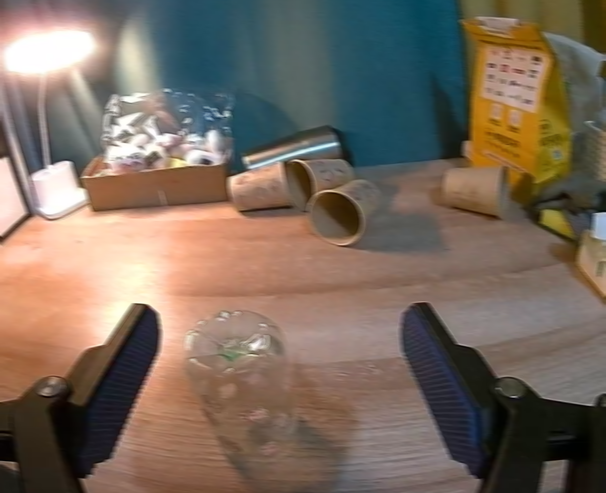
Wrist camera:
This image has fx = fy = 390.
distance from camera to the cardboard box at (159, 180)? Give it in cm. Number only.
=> 60.5
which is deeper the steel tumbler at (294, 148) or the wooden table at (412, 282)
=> steel tumbler
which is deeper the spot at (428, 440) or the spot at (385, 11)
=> spot at (385, 11)
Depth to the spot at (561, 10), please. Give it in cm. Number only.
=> 51.0
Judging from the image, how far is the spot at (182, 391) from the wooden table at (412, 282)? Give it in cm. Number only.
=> 25.9
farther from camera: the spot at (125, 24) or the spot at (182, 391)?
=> spot at (125, 24)
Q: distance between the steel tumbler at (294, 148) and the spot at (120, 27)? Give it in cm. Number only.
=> 38.3
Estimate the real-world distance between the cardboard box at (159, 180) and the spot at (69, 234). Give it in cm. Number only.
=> 18.0
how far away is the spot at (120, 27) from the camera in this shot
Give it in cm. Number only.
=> 55.3
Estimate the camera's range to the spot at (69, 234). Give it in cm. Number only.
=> 56.5
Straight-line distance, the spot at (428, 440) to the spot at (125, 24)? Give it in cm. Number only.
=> 72.5
